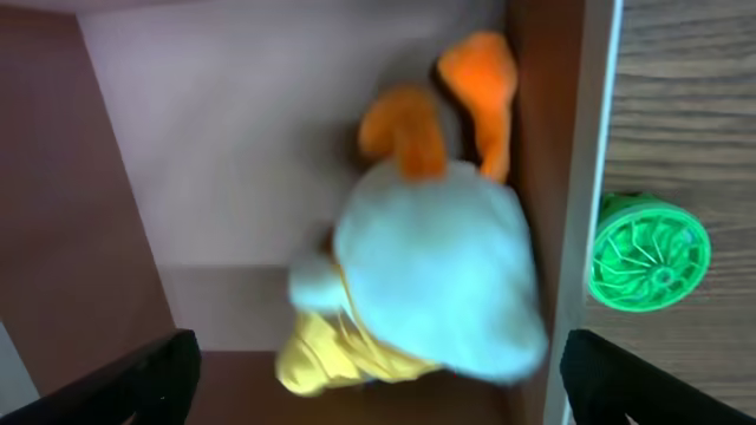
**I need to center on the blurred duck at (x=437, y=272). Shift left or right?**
Right.

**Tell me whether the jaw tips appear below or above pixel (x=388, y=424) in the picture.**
Above.

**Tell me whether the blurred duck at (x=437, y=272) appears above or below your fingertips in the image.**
Above.

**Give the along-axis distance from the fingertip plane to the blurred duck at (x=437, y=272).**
3.4 centimeters.

